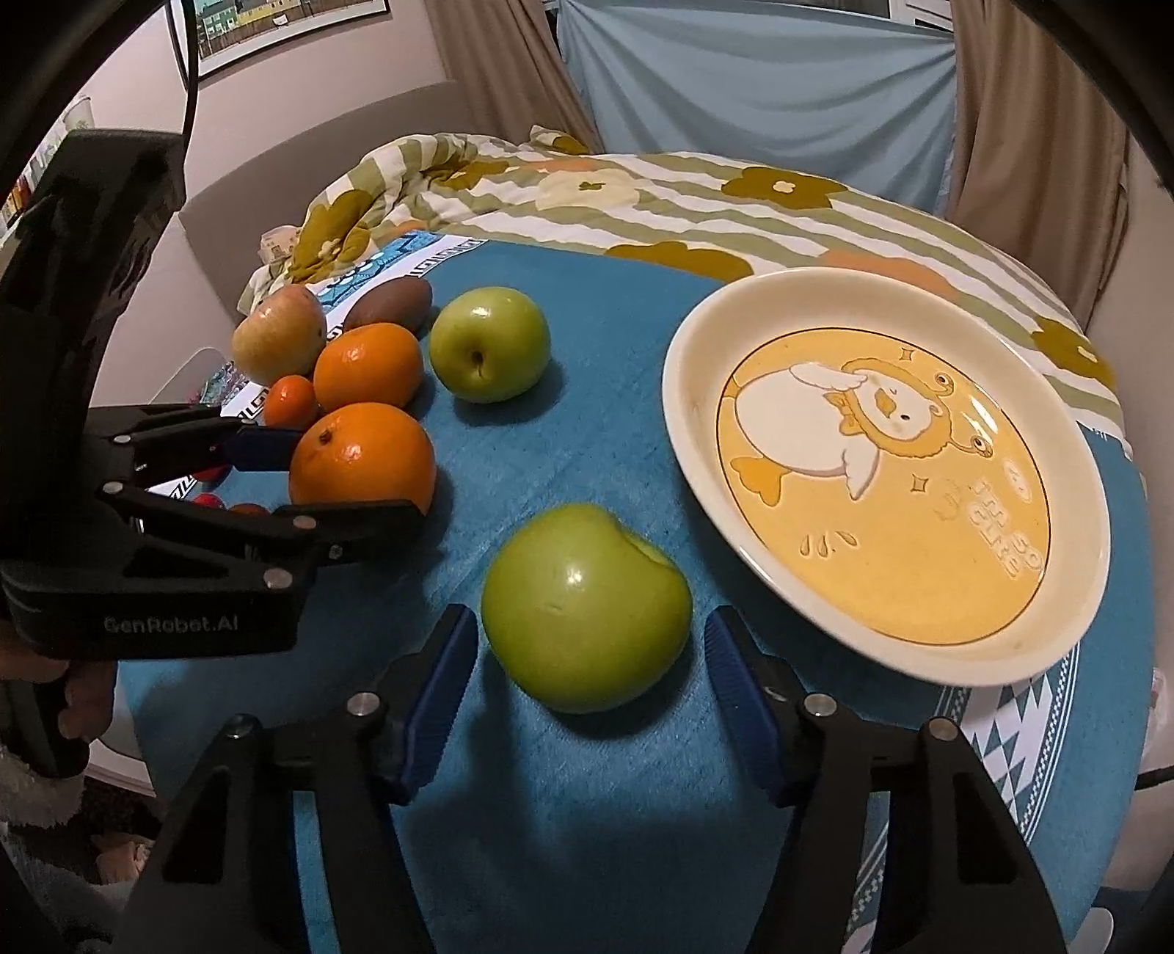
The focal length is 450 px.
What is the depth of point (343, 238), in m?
0.833
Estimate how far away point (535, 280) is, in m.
0.278
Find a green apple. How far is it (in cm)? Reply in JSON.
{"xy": [588, 606], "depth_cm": 9.5}
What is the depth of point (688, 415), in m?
0.140
